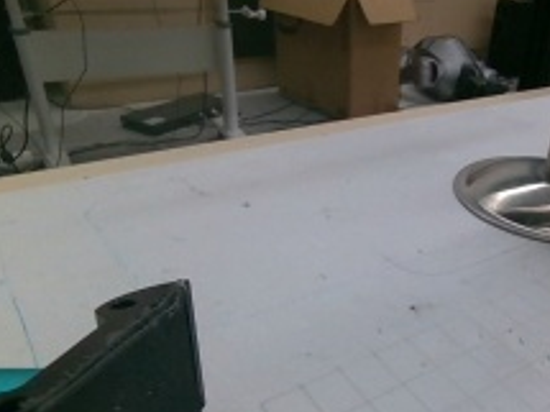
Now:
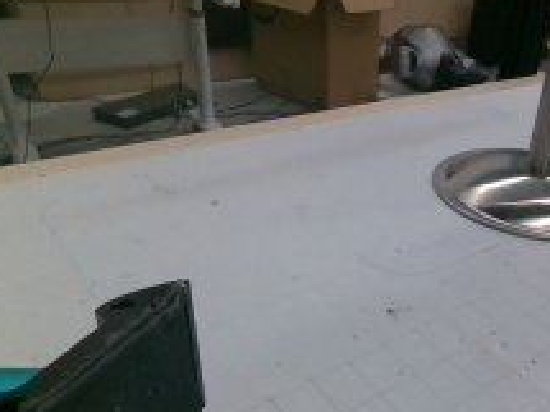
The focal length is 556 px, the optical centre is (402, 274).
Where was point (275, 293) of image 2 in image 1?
[304, 289]
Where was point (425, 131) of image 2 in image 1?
[447, 140]
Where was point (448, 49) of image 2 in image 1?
[469, 60]
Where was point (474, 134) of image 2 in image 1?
[494, 142]
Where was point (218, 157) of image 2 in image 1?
[249, 162]
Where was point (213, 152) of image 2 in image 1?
[244, 157]
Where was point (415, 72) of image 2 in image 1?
[436, 83]
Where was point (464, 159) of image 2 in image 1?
[484, 167]
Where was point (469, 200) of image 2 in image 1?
[489, 206]
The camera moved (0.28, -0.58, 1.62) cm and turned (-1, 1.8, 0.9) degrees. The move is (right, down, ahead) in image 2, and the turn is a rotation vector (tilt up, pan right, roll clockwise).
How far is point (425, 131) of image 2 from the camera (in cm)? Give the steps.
Same point in image 1: (447, 140)
Lens distortion: small
Without the rotation = (447, 140) rotated by (1, -1.8, -0.9) degrees = (427, 129)
Disparity in x = 427 - 425 = 2 px, too small to triangulate
Estimated depth: about 50.5 cm
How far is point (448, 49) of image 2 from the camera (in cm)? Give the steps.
Same point in image 1: (469, 60)
Lens distortion: small
Without the rotation = (469, 60) rotated by (1, -1.8, -0.9) degrees = (448, 49)
Disparity in x = 448 - 448 = 0 px, too small to triangulate
Estimated depth: about 240.3 cm
